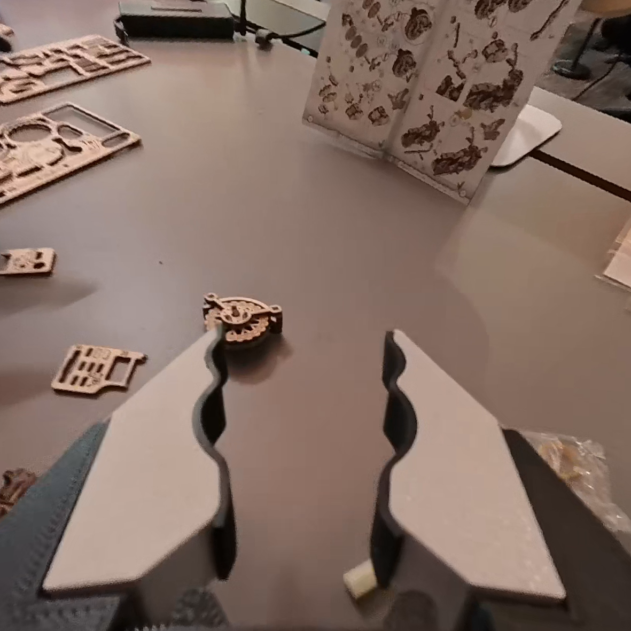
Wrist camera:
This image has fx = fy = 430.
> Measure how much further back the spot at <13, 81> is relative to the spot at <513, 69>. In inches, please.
About 4 in.
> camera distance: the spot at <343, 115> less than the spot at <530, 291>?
No.
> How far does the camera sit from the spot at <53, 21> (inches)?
About 22 in.
